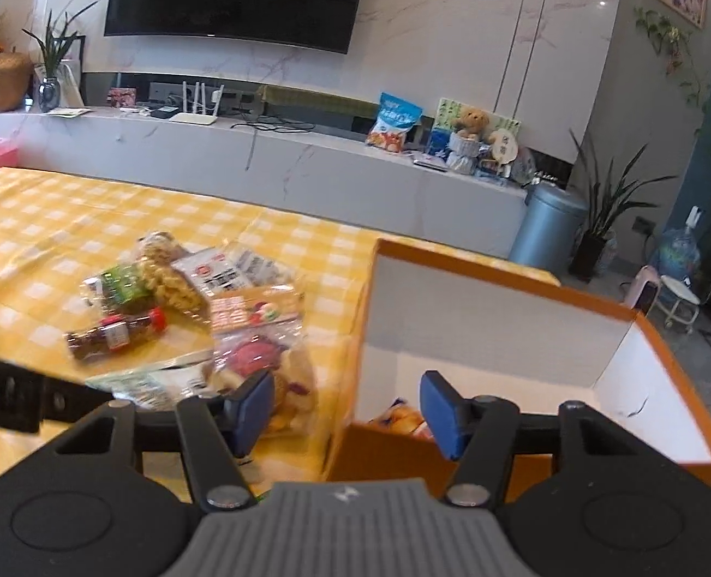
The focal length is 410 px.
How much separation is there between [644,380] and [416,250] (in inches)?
10.39

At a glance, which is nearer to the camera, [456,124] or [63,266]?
[63,266]

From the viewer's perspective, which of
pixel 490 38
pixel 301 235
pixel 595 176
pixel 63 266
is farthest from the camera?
pixel 595 176

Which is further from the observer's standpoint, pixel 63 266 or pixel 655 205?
pixel 655 205

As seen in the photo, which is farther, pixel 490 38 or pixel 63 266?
pixel 490 38

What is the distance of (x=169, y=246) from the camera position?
0.39 meters

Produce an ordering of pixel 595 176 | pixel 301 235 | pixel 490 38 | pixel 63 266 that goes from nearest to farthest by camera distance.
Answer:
pixel 63 266, pixel 301 235, pixel 490 38, pixel 595 176

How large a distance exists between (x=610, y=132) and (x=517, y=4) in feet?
2.57

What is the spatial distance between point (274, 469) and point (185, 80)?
6.335 ft

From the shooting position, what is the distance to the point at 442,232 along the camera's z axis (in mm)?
1719

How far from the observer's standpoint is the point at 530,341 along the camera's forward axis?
390 millimetres

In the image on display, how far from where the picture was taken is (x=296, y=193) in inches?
65.67

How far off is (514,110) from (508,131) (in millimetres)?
108

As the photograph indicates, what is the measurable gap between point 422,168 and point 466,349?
1.32m

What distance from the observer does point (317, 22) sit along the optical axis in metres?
1.43

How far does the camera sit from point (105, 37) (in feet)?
4.94

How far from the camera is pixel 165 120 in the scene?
154.5 cm

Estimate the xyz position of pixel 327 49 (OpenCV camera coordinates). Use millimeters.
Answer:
(-117, -994, 1495)

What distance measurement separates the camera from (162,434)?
79mm

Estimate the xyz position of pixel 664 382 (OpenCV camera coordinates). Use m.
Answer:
(0.286, 0.088, 0.291)

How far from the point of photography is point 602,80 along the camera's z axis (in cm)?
151.5

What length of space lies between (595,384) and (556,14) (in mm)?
1780

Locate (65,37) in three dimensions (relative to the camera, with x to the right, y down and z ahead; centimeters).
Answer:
(-151.7, -130.3, 141.7)
